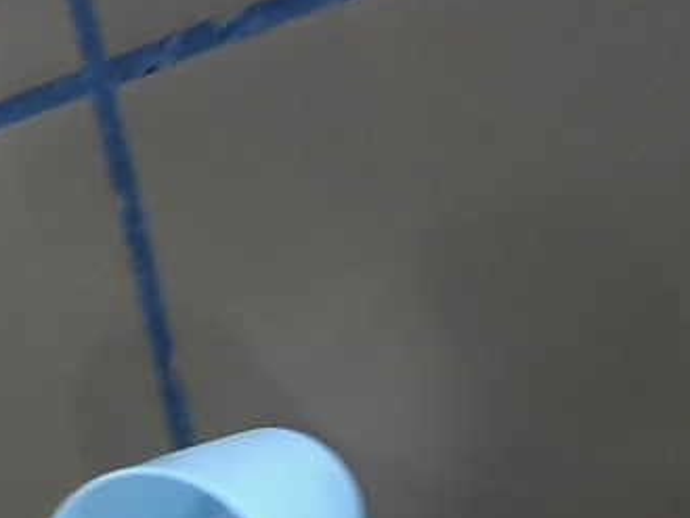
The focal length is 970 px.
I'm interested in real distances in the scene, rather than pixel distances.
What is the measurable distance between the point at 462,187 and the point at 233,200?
7.6cm

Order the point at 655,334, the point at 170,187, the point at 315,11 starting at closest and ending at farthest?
1. the point at 655,334
2. the point at 315,11
3. the point at 170,187

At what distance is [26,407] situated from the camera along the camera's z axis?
354 millimetres

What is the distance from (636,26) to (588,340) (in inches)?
3.61

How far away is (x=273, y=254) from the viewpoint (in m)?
0.318

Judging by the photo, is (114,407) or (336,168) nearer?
(336,168)

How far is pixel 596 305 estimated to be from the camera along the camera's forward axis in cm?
28.9

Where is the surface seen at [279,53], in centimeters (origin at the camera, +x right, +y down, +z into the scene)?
(-2.1, -6.7, 31.1)

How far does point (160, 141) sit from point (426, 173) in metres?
0.093

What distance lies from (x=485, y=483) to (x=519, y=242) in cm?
7.4

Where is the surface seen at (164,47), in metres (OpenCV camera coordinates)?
(-0.061, -0.072, 0.323)

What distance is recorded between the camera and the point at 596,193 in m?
0.286

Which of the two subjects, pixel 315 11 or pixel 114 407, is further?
pixel 114 407

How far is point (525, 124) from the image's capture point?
29.0 cm

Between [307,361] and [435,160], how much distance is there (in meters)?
0.077

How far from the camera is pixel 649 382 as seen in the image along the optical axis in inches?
11.31

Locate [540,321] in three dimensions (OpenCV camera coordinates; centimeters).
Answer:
(5.7, 1.8, 29.4)

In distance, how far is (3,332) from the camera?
354mm

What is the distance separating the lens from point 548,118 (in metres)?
0.288

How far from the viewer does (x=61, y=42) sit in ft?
1.101

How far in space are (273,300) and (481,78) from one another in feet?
0.321

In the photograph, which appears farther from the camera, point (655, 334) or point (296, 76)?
point (296, 76)

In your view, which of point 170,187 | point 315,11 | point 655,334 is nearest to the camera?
point 655,334
